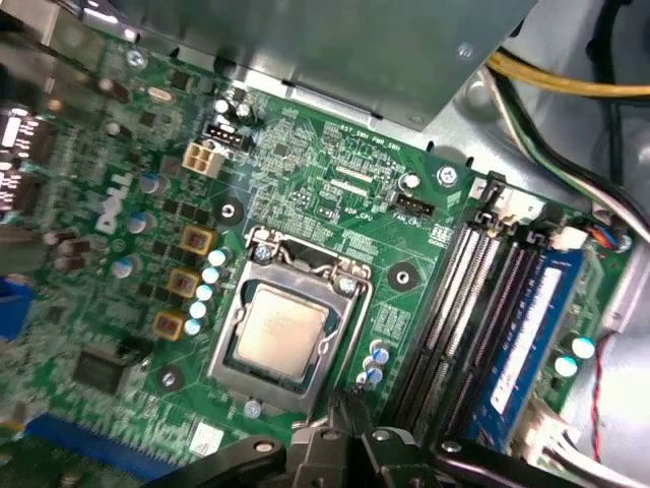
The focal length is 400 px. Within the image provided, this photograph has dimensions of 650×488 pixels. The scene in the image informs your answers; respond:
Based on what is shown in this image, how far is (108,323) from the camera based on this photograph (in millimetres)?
169

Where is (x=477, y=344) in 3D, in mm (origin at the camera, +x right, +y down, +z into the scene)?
(59, 37, 156)

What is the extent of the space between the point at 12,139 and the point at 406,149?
0.157 metres

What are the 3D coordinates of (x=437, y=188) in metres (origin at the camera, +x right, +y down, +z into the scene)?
(0.045, -0.024, 0.160)

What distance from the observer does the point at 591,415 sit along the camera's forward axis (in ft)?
0.525

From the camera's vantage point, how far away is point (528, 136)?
0.149 meters

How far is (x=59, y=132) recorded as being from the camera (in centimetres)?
16.4

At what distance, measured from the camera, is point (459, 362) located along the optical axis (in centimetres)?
16.0

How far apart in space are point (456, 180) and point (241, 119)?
8.7 cm

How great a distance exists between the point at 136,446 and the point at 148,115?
140 mm

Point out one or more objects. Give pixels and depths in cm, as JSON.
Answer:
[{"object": "white logo", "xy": [107, 207], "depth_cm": 16.6}, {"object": "motherboard", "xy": [306, 154], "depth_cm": 16.1}]

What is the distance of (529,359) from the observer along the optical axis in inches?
5.30

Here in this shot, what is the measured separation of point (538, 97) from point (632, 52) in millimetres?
41

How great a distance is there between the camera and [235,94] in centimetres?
16.0

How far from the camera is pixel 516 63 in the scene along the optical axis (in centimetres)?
13.3
